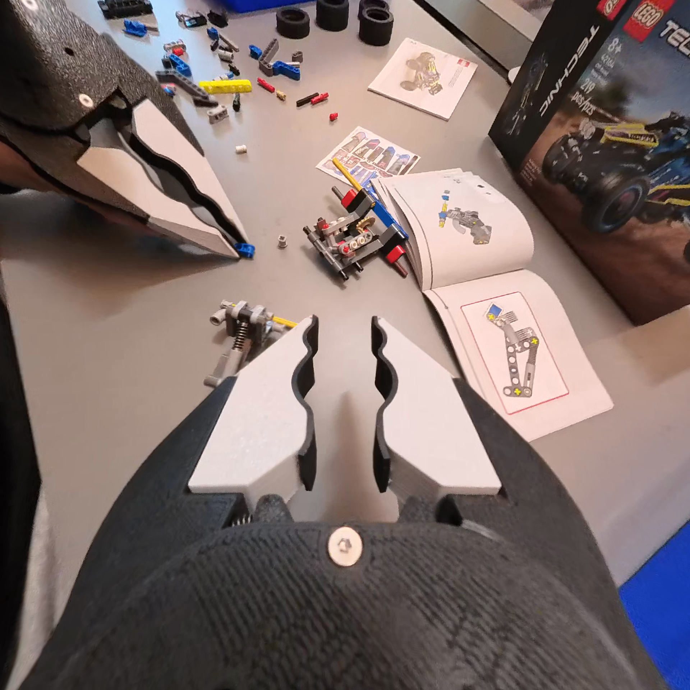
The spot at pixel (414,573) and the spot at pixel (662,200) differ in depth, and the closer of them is the spot at pixel (414,573).
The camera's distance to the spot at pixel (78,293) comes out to 21.4cm.
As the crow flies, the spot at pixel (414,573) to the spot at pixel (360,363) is 17.0cm.
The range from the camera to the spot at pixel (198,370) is 20.1cm.
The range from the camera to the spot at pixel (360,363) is 21.5cm.
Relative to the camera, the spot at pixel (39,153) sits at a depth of 15.4cm.
